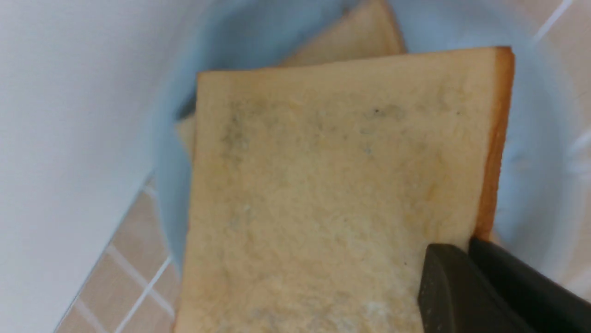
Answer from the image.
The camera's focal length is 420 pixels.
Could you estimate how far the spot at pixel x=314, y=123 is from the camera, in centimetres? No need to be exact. It's 13 cm away.
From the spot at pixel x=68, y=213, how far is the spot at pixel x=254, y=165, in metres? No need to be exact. Approximately 0.14 m.
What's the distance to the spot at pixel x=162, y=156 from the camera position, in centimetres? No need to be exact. Around 21 cm.
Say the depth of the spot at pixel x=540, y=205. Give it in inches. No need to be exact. Maybe 7 in.
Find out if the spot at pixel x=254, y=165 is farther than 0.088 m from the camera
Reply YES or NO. YES
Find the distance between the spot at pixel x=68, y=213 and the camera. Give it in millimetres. Approximately 224 mm.
